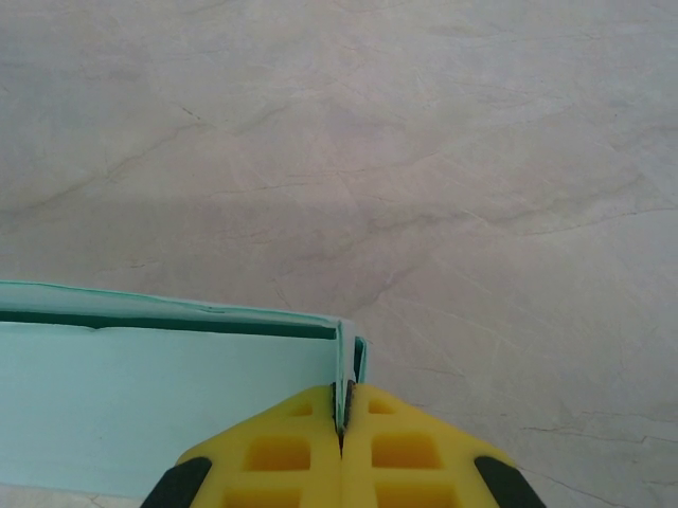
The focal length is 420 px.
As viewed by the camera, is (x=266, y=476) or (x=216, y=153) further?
(x=216, y=153)

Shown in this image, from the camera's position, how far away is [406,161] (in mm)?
249

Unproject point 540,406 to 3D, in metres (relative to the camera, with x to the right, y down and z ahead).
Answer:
(0.093, 0.068, 0.186)

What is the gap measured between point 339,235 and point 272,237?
3.8 centimetres

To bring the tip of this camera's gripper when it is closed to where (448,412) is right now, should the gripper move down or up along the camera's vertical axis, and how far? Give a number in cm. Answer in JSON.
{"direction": "down", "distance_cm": 3.6}

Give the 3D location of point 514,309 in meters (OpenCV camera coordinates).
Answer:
(0.089, 0.027, 0.205)

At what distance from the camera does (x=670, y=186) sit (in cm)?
22.6

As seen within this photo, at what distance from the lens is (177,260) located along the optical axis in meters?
0.235

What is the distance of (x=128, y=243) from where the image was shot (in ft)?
0.796

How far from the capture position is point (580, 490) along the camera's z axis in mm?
171

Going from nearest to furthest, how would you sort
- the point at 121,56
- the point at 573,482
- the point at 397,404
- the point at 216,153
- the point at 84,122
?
the point at 397,404
the point at 573,482
the point at 216,153
the point at 84,122
the point at 121,56

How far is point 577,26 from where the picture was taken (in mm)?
283

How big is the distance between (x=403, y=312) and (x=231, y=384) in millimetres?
125

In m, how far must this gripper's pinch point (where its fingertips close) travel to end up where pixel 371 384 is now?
0.107

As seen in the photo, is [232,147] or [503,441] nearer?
[503,441]

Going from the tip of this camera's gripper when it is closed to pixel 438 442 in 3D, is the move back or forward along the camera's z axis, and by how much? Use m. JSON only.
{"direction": "back", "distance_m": 0.026}

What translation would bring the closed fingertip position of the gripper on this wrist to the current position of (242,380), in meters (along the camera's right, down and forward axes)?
(-0.023, -0.005, 0.006)

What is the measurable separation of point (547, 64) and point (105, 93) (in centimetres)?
30.7

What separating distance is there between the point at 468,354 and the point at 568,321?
0.169 ft

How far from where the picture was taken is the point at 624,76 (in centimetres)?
26.1

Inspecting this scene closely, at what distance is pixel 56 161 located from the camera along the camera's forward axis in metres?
0.275

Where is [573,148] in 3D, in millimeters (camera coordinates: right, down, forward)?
(140, -63, 242)

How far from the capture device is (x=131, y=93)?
0.970ft

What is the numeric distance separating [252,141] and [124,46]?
151mm

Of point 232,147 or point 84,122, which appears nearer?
point 232,147

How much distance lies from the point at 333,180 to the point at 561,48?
0.182 metres

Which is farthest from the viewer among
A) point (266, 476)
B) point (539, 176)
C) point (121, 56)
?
point (121, 56)
